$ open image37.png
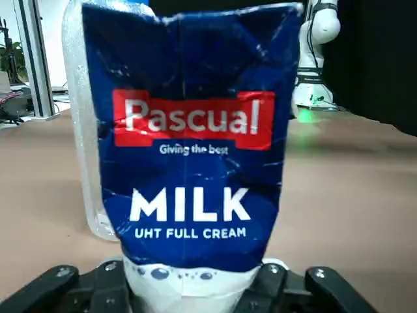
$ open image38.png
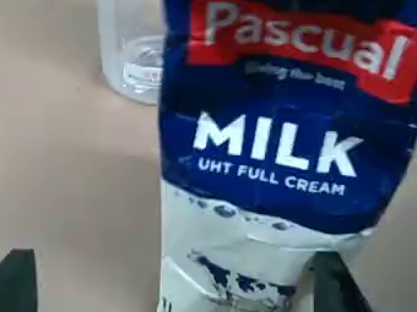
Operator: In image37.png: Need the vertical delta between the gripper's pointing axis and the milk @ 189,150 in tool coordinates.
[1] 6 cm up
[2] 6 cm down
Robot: 1
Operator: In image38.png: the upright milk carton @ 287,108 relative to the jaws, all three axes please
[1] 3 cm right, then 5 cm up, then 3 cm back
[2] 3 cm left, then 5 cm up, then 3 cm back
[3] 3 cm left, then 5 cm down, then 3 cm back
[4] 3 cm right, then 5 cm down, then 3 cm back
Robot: 1
